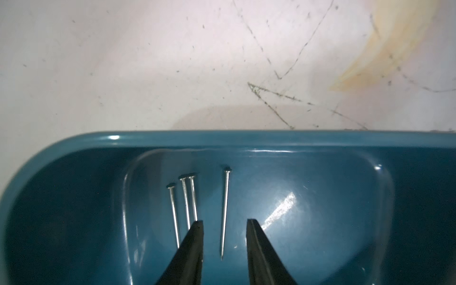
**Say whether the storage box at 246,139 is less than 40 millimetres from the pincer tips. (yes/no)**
No.

